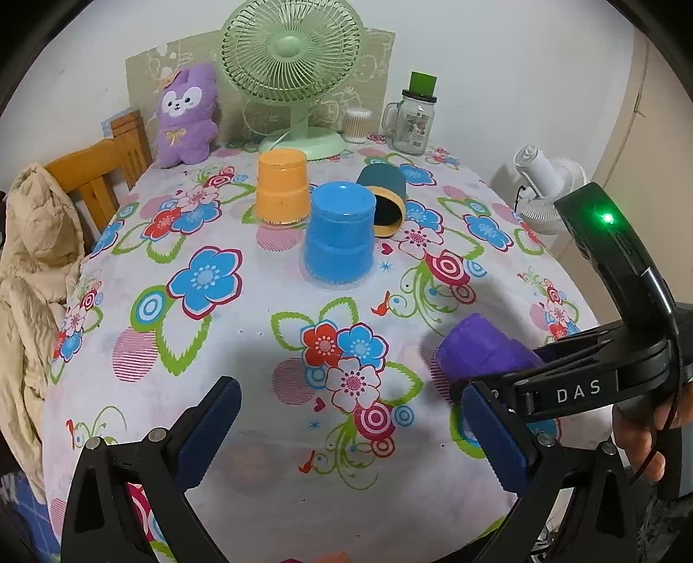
A grasp on the blue cup seen at x=340, y=235 requires a jaw opening of about 5.7 centimeters.
The purple plush toy seen at x=186, y=134 is at a depth of 36.0 centimeters.
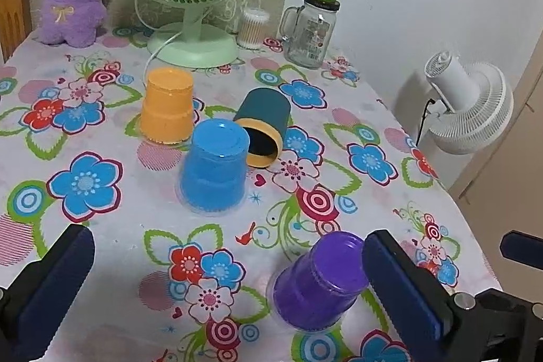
A grasp on the orange cup seen at x=168, y=102 requires a jaw opening of about 5.9 centimeters.
The white fan seen at x=474, y=110 is at a depth of 66.0 centimeters.
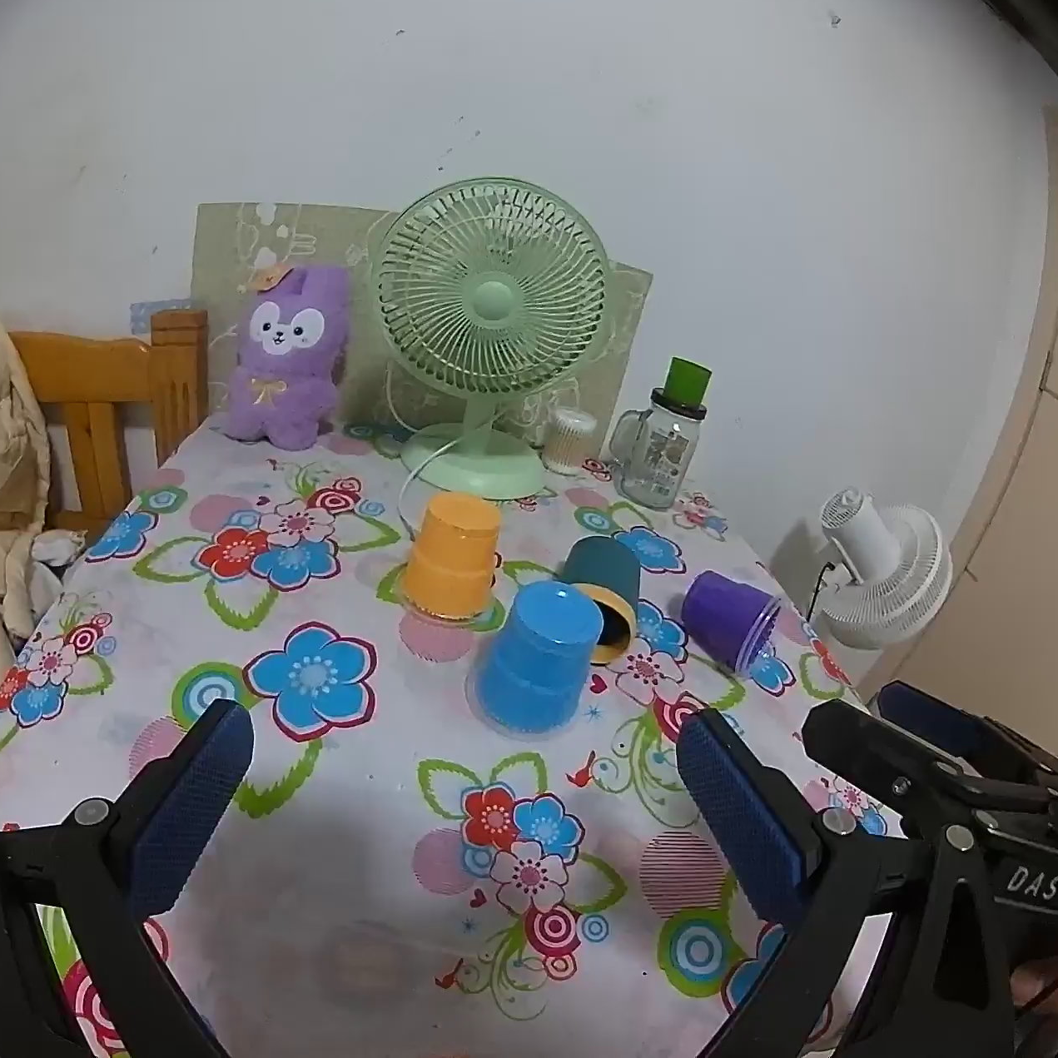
The flowered cloth seen at x=411, y=879 is at a depth of 21.6 centimeters.
